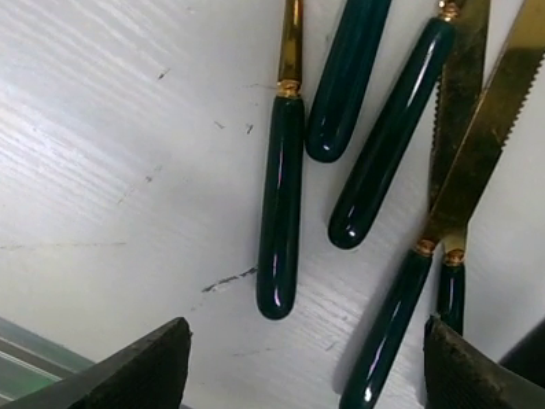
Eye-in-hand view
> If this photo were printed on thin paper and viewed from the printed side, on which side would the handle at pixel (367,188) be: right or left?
right
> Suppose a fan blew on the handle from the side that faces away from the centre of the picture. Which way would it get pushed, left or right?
left
